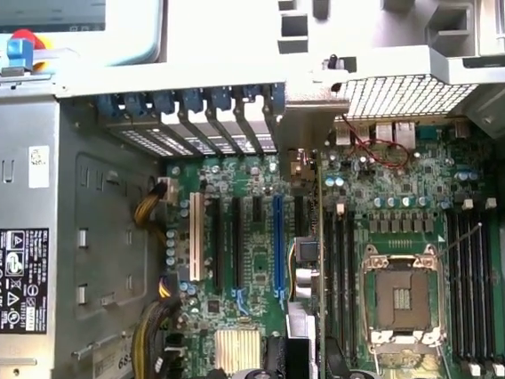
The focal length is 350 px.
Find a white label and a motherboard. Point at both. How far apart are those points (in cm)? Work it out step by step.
White label: at (38, 154), depth ≈ 21.6 cm
Motherboard: at (412, 265), depth ≈ 33.0 cm
Gap in the image plane ≈ 29.1 cm
Depth gap = 33.0 - 21.6 = 11.4 cm
Distance = sqrt(gap in the image plane^2 + depth gap^2) = sqrt(29.1^2 + 11.4^2) = 31.3 cm
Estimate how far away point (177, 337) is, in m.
0.347
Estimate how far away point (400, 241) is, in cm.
33.4
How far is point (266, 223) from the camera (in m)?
0.348
